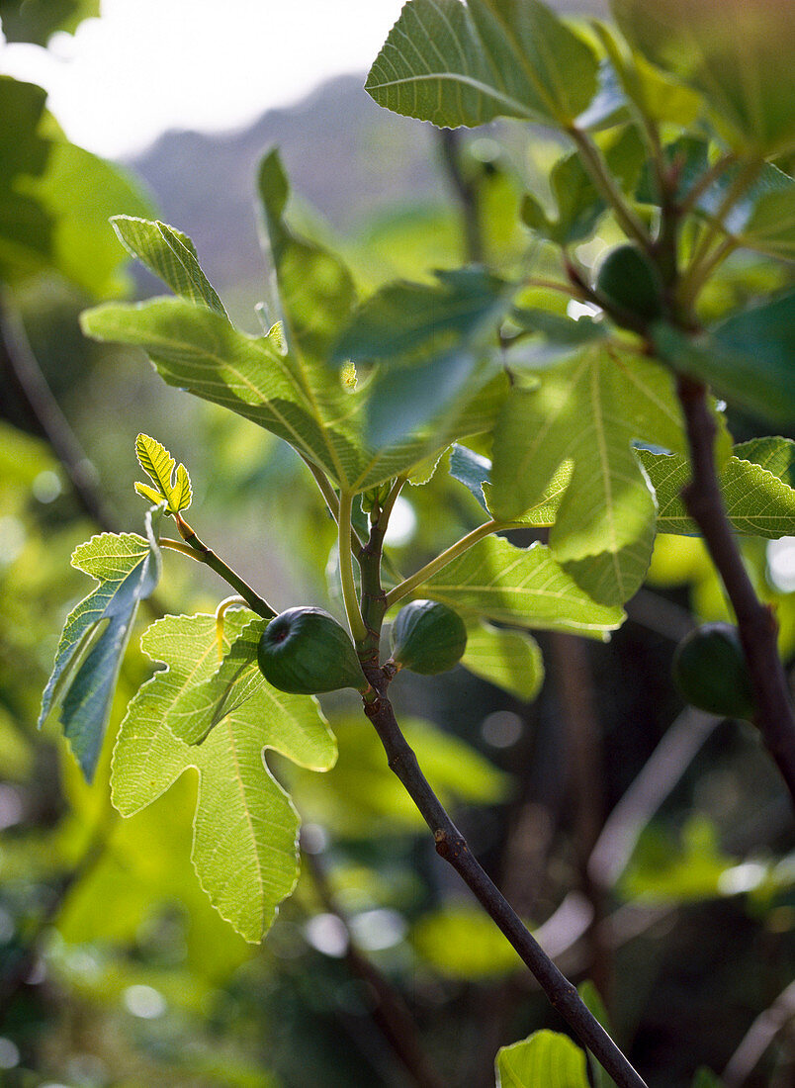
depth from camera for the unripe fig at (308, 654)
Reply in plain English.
Close to 43.0 centimetres.
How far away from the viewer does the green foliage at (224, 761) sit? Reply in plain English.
It's about 50.2 centimetres away.
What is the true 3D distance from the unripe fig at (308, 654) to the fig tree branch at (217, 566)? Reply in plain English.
The distance is about 5.7 centimetres.
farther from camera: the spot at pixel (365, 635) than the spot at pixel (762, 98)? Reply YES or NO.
YES
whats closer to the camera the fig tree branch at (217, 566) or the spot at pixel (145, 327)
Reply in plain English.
The spot at pixel (145, 327) sits closer.
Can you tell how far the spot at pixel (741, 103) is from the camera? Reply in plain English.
I'd say 34.3 centimetres.
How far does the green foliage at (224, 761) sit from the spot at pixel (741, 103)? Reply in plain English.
Approximately 31.2 centimetres.
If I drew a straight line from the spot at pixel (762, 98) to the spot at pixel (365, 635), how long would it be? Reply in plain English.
Estimated: 22.5 centimetres.
